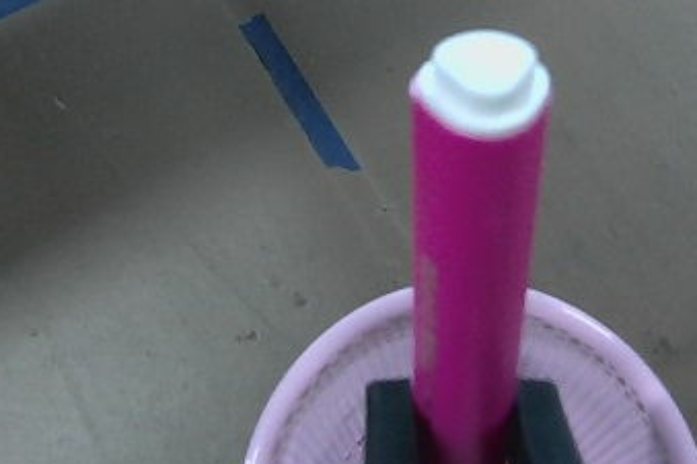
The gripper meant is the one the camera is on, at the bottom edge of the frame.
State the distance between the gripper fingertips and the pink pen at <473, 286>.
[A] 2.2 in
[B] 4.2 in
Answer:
A
